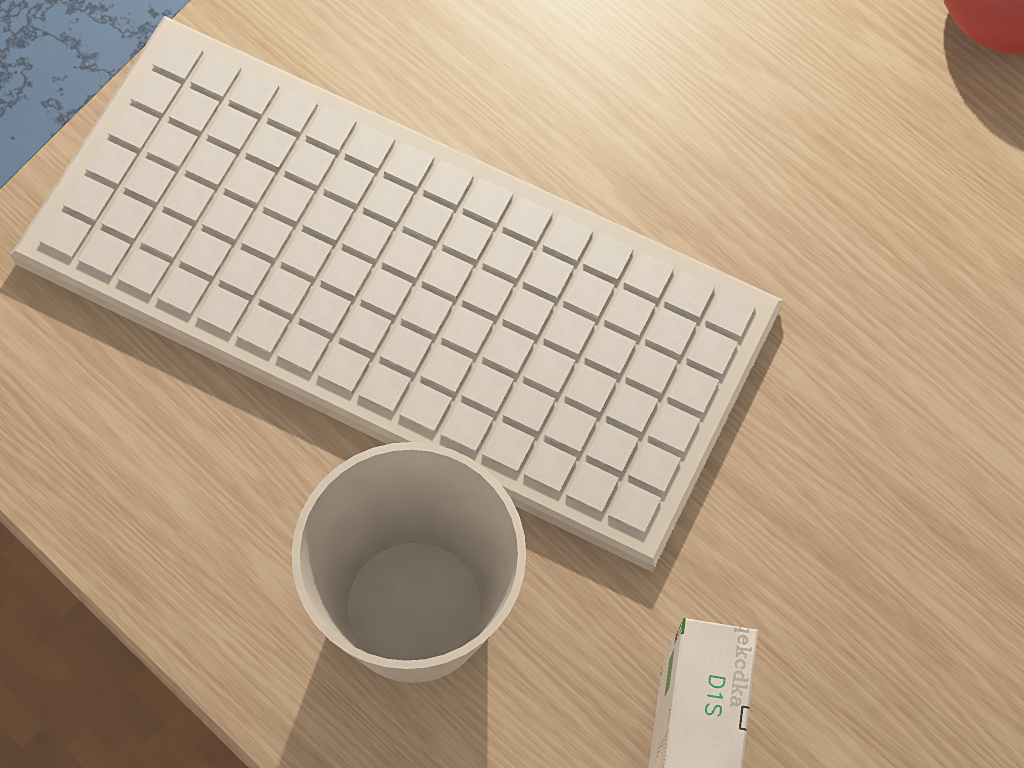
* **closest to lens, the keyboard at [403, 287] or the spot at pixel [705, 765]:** spot at pixel [705, 765]
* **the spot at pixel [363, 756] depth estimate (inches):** 30.4
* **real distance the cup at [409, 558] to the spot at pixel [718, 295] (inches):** 6.7
